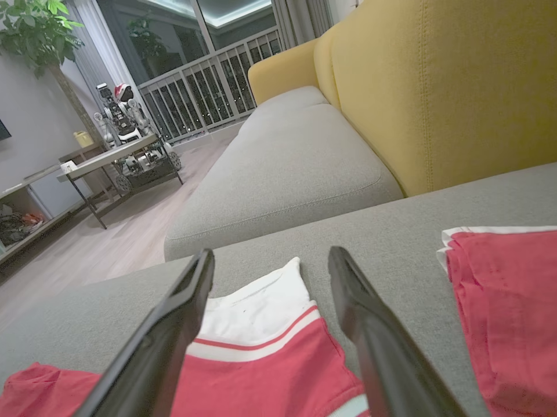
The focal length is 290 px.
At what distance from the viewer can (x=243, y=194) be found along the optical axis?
66.4cm

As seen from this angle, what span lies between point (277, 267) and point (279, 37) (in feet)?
10.636

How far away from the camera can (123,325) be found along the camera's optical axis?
341 mm

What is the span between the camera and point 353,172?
0.594 metres

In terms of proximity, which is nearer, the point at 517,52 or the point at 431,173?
the point at 517,52

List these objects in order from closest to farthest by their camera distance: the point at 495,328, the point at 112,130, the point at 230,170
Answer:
the point at 495,328
the point at 230,170
the point at 112,130

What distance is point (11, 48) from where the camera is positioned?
2404 millimetres

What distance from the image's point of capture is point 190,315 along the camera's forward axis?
7.7cm

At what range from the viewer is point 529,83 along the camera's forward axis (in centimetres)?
39.4

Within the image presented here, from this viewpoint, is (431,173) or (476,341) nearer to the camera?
(476,341)

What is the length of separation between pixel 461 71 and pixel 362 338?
1.521 ft

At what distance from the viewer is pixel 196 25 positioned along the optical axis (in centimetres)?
312.3

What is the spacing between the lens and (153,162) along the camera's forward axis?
2.615 metres

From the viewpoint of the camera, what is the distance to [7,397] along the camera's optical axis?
10.59 inches

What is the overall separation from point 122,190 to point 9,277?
1.077 metres

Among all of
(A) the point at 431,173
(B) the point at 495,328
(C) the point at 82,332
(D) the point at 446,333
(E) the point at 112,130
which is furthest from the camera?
(E) the point at 112,130

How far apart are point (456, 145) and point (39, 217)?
2.722 m

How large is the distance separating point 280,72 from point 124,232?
1.645 metres

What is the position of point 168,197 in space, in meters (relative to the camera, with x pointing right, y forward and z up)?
(-0.818, 2.099, 0.083)

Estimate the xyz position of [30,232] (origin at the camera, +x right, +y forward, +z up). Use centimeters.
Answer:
(-184.9, 201.8, -18.1)

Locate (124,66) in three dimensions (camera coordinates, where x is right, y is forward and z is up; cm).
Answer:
(-178.7, 320.8, 164.9)

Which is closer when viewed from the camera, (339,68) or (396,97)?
(396,97)

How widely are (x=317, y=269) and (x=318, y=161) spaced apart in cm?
40.6
